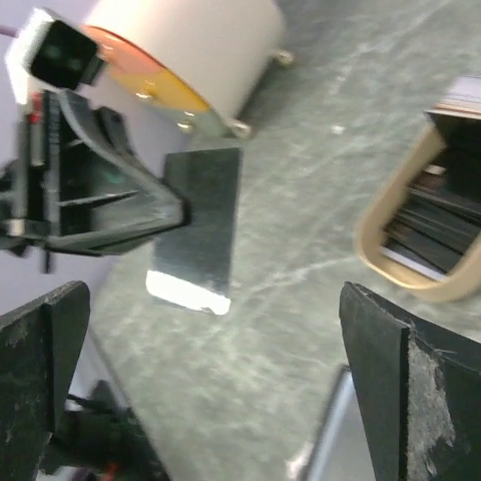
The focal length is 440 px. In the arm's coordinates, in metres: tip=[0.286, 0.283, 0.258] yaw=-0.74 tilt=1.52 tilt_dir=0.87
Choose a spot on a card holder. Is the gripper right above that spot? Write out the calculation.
Card holder: pixel (439, 288)
Going straight down, the gripper lands at: (464, 426)
Gap right in the image ≈ 0.018 m, ignoring height (the point only appears left of the landing spot because of the viewpoint)
Gap up in the image ≈ 0.091 m
Image right, in the arm's axes = (cos(yaw), sin(yaw)) = (cos(-0.74), sin(-0.74)) = (0.738, -0.674)
Image up, in the arm's axes = (-sin(yaw), cos(yaw)) = (0.674, 0.738)
Move = gap right × image right + gap up × image up = 0.018 × (0.738, -0.674) + 0.091 × (0.674, 0.738) = (0.075, 0.055) m
Goal = tip + move = (0.286, 0.283) + (0.075, 0.055) = (0.361, 0.338) m
Distance to move = √(0.075² + 0.055²) = 0.093 m
Lined up (within 0.02 m)? 0.093 ≥ 0.02, so no
